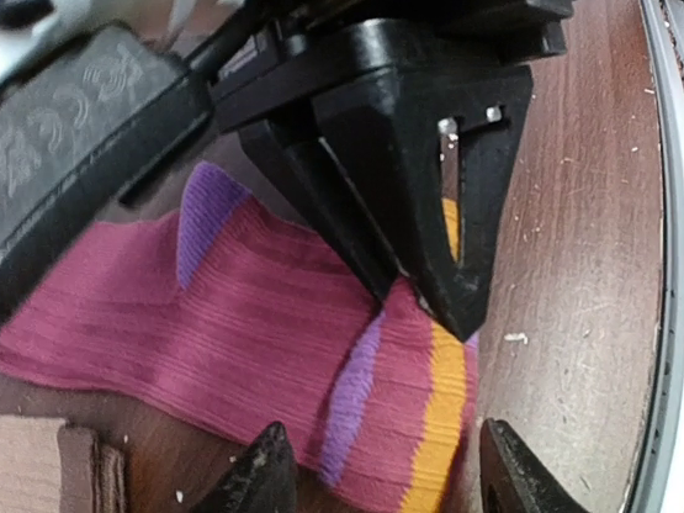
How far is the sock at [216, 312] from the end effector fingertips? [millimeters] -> 79 millimetres.
